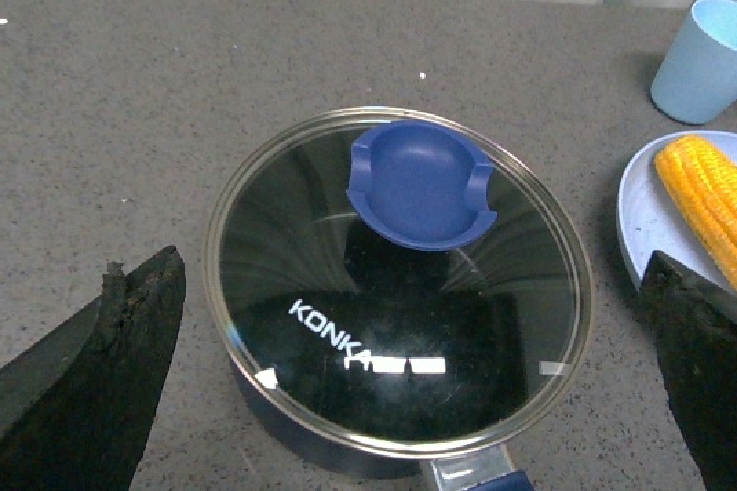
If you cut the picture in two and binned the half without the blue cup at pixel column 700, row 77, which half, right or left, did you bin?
Left
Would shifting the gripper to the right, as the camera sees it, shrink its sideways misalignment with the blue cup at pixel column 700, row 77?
Yes
